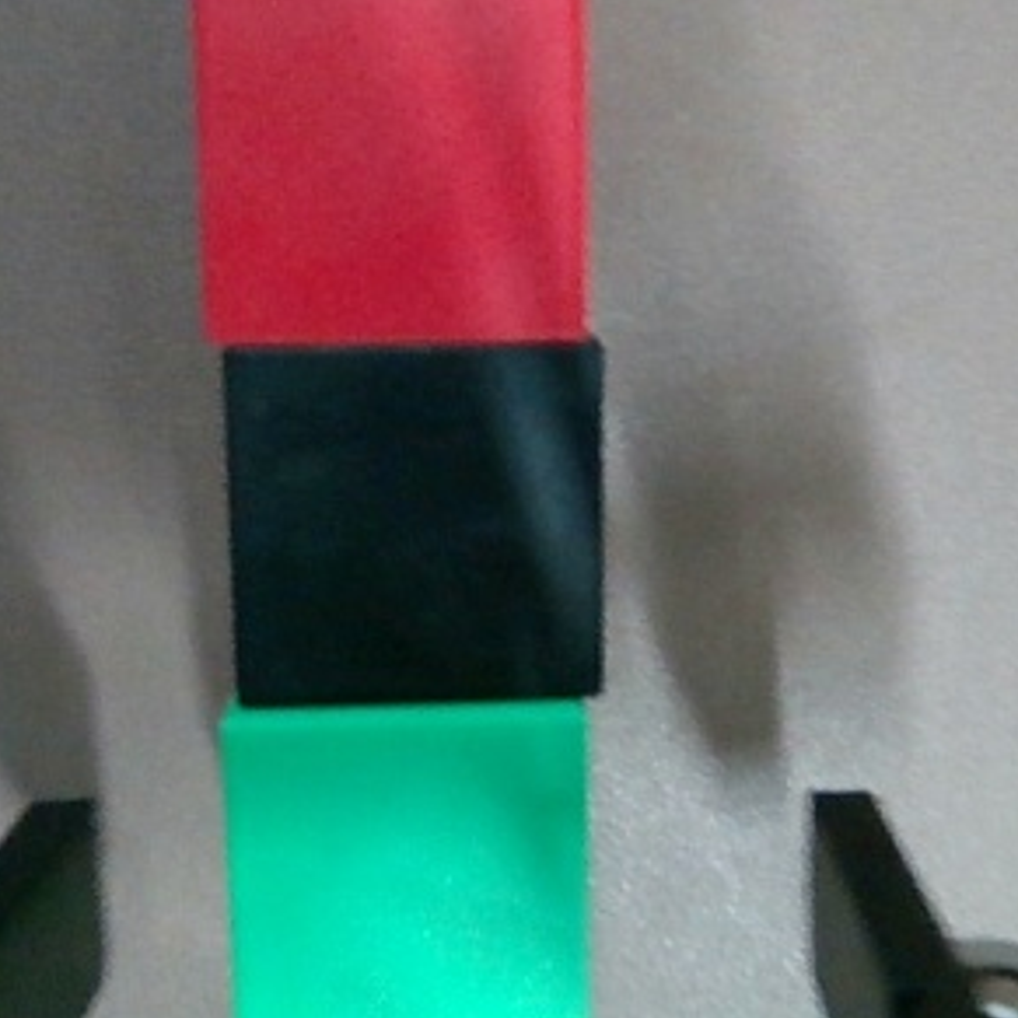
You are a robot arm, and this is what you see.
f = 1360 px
Once the picture is rotated 180 degrees, which would have the smaller top-origin y pixel value, the red cube at x=393, y=145 or the green cube at x=414, y=883?
Answer:
The green cube.
If the items were listed from top to bottom as they appear in the image, would the black cube at x=414, y=526 come after the green cube at x=414, y=883?
Answer:
No.
If you pan a magnifier downward starting at the photo's top edge, which of the black cube at x=414, y=526 or the red cube at x=393, y=145 does it pass over first?
Answer:
The red cube.
